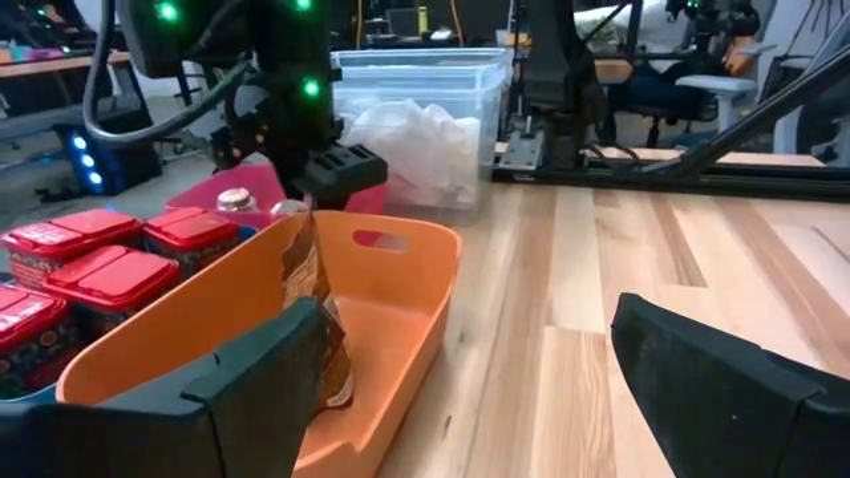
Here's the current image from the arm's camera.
Question: The gripper tips — how far from the red tins near (98,271)? (Unit: metres)
Answer: 0.267

